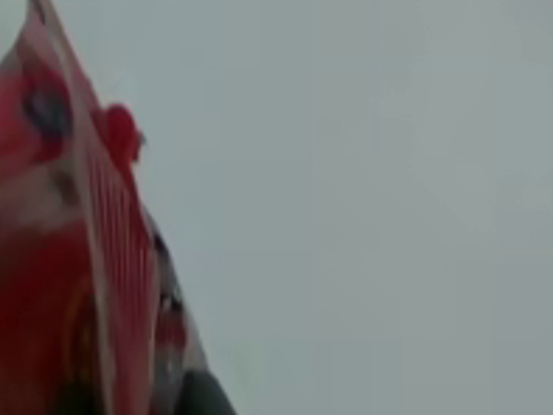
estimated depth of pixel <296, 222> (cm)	30.5
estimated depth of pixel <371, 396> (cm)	34.1
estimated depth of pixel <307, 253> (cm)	31.1
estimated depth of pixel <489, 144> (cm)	28.6
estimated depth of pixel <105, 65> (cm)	28.4
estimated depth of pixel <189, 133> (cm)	29.2
